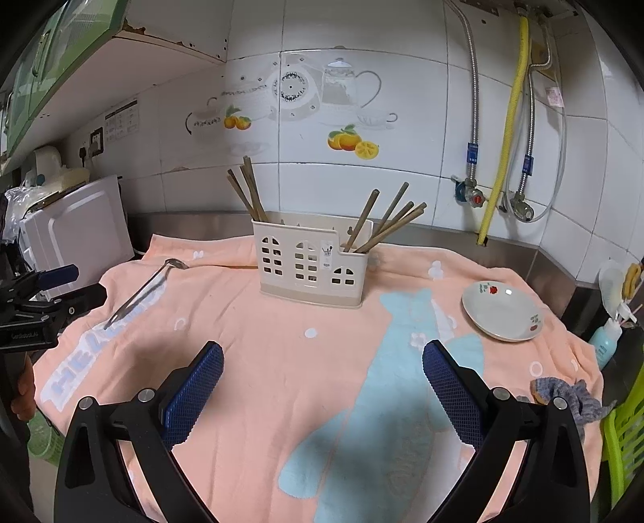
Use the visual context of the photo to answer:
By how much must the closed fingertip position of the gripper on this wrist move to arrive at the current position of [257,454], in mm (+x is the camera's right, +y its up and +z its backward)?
(-69, -156, -77)

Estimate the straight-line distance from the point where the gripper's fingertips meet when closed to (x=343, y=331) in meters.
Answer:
0.260

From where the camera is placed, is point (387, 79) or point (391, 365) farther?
point (387, 79)

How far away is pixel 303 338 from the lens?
36.7 centimetres

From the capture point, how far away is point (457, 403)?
7.4 centimetres

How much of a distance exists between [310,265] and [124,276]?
0.426 meters

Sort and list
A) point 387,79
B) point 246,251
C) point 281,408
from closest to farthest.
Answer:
point 281,408 < point 387,79 < point 246,251

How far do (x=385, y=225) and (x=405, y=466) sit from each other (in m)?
0.300

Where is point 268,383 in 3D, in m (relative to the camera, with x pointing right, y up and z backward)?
(-0.067, -0.141, -0.292)

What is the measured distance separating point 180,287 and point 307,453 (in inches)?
15.98

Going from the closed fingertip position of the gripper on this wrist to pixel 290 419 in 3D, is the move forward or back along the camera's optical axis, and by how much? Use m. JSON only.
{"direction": "forward", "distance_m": 0.121}

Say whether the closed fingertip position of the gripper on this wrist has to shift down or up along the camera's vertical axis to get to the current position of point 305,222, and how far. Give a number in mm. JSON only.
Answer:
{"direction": "up", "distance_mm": 127}

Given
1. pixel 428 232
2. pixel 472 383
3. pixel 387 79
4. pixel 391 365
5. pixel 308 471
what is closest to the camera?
pixel 472 383

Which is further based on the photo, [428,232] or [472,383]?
[428,232]

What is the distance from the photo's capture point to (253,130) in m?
0.437

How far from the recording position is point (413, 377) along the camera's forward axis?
0.985 feet

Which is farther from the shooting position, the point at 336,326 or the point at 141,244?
the point at 141,244

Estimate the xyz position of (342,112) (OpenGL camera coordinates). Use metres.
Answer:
(0.040, 0.307, -0.400)

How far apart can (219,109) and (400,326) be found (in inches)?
22.23

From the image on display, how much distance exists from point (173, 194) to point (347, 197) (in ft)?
1.434

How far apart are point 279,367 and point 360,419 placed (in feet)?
0.424

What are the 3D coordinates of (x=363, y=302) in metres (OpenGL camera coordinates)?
(0.078, -0.052, -0.449)

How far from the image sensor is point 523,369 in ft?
0.912

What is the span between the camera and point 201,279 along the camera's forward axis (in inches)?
19.06

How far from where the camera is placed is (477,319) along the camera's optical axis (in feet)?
1.244

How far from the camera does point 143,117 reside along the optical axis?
1.385 feet

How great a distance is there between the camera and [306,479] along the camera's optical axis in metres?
0.186
